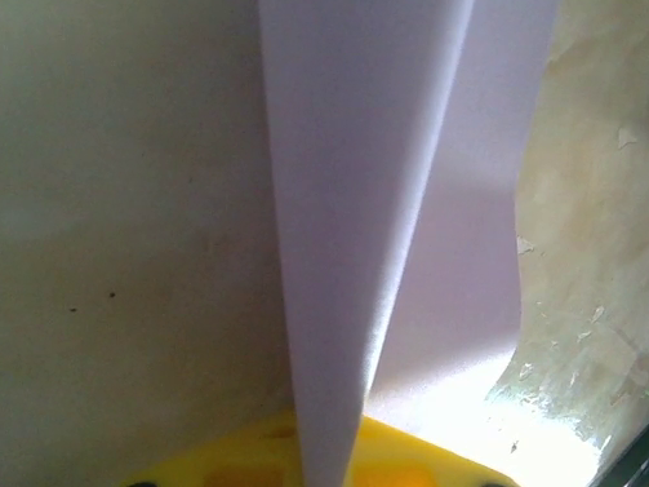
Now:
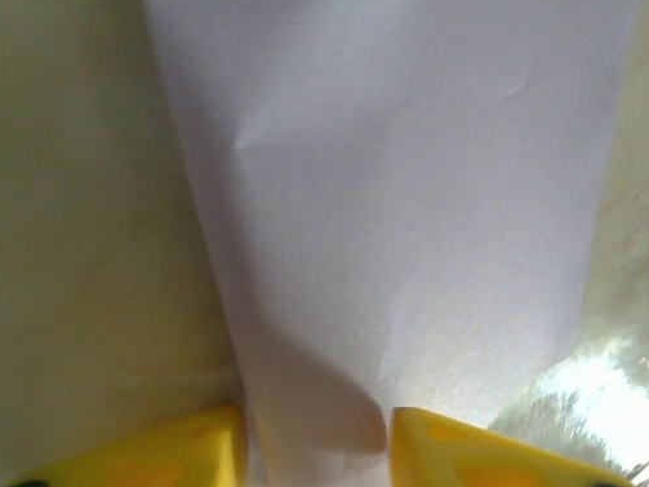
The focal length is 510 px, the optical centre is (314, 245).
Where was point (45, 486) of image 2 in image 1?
on the gripper
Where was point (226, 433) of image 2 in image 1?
on the gripper
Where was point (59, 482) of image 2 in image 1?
on the gripper
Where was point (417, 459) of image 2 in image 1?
on the gripper
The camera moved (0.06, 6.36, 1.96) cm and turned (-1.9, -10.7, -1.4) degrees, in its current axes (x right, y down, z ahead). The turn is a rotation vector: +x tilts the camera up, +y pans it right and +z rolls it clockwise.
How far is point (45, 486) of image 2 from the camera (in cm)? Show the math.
Same point in image 1: it moves with the camera, so can't triangulate
Depth by eye ≈ 6.4 cm
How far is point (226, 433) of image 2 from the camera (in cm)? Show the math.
Same point in image 1: it moves with the camera, so can't triangulate
Depth by eye ≈ 8.2 cm
